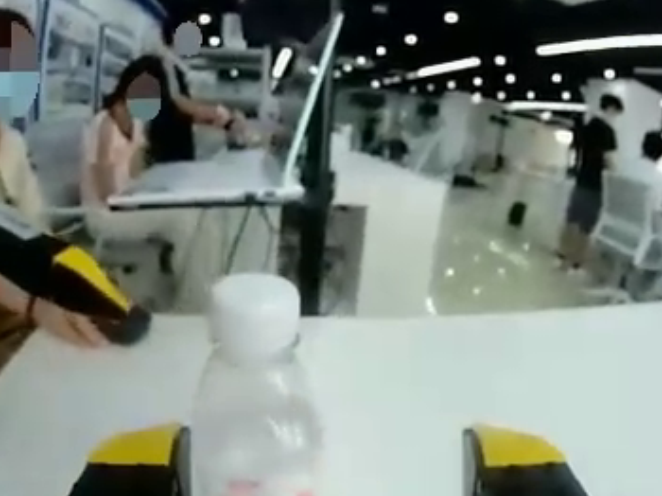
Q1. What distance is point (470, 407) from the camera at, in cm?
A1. 34.4

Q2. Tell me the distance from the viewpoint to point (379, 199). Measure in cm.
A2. 189.6

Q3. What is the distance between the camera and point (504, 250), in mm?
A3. 3667

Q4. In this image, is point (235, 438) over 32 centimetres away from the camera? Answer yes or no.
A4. no

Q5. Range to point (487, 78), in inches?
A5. 179.8

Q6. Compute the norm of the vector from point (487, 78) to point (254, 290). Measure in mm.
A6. 5345

